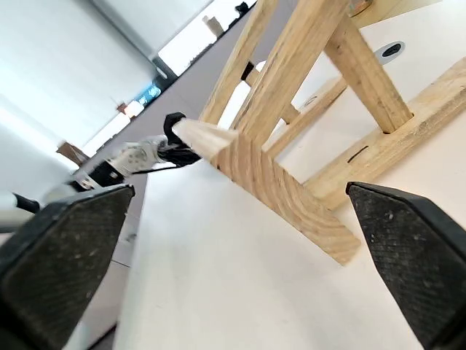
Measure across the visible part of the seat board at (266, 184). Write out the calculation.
True size ≈ 2.5 cm
Opposite edges: (257, 197), (280, 167)
Size in the image = sqrt((280 - 257)^2 + (197 - 167)^2) = 38 px
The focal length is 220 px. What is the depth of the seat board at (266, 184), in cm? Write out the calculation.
Depth = focal length * true size / size in the image = 220 * 2.5 / 38 = 14.5 cm
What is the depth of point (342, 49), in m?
0.169
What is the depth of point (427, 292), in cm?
5.9
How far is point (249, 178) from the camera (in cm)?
13.2
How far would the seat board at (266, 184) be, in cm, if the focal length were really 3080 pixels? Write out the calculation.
Depth = focal length * true size / size in the image = 3080 * 2.5 / 38 = 202.6 cm
